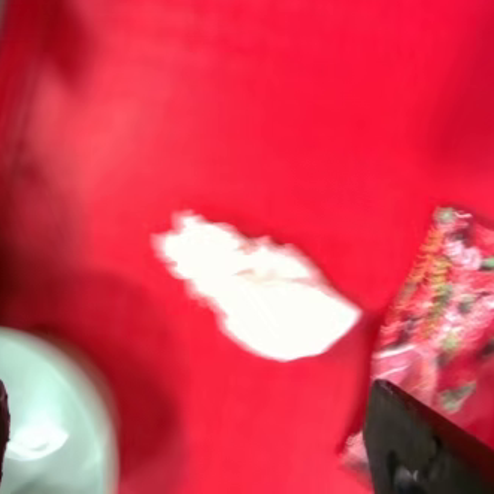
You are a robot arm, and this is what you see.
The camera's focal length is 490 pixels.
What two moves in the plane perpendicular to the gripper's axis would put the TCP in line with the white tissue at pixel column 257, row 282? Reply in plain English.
The alignment correction needed for the white tissue at pixel column 257, row 282 in the end effector's frame is 3.3 centimeters right and 4.9 centimeters down.
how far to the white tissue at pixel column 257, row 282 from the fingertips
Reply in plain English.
Estimated at 13.9 centimeters.
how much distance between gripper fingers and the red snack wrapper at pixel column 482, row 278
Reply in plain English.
Around 19.2 centimeters to the red snack wrapper at pixel column 482, row 278.
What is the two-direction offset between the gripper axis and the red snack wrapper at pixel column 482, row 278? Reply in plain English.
The sideways and vertical offset from the gripper's axis to the red snack wrapper at pixel column 482, row 278 is 13.9 centimeters right and 4.6 centimeters down.
